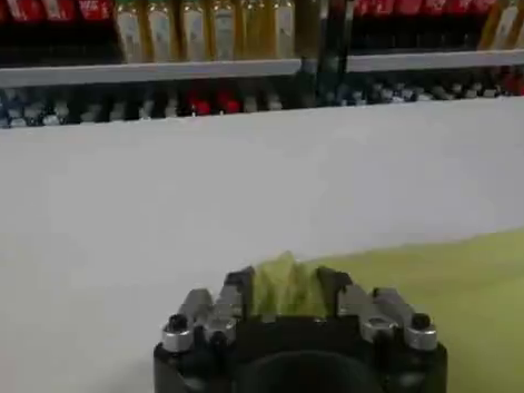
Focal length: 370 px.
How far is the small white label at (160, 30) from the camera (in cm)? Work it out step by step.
Physical span ≈ 10.8 cm
Opposite edges: (158, 11), (163, 60)
Span in pixels = sqrt((163 - 158)^2 + (60 - 11)^2) = 49 px
Depth = focal length * physical span / span in pixels = 370 * 10.8 / 49 = 81.6 cm
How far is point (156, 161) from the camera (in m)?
0.358
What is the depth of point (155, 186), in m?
0.321
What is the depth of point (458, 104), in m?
0.505
